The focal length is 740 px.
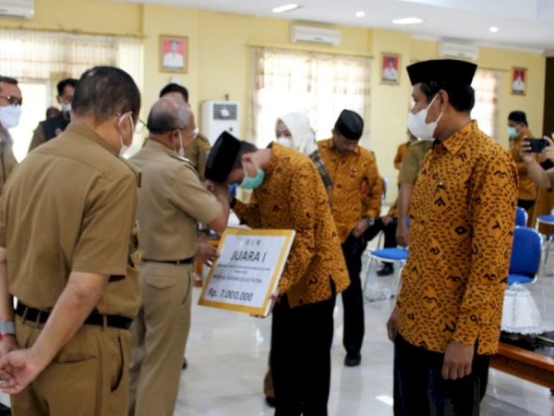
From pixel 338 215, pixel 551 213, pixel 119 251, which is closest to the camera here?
pixel 119 251

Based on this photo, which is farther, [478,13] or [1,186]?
[478,13]

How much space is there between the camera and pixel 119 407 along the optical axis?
2.15 meters

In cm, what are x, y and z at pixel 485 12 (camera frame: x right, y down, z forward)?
(313, -293, 1111)

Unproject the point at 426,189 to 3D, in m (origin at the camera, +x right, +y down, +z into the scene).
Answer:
(0.48, -0.06, 2.39)

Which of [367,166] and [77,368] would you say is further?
[367,166]

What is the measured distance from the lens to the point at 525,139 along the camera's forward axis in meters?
4.11

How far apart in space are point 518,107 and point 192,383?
43.2 feet

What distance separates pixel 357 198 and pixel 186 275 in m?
1.82

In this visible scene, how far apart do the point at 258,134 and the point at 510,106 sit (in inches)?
241

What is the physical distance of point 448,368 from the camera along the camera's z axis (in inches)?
88.8

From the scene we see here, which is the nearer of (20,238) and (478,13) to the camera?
(20,238)

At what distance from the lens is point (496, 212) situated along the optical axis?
2.18 m

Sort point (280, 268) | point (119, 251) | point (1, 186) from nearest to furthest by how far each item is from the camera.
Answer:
point (119, 251)
point (280, 268)
point (1, 186)

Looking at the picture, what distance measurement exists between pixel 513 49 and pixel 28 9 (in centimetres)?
996

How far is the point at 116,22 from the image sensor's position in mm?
11214

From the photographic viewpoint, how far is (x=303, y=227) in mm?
3005

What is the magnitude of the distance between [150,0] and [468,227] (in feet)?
31.6

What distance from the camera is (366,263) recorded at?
8305 millimetres

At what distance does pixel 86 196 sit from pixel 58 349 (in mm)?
411

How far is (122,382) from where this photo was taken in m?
2.15

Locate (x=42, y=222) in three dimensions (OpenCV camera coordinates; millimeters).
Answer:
(-618, 38, 1963)

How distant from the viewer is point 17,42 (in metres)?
10.4
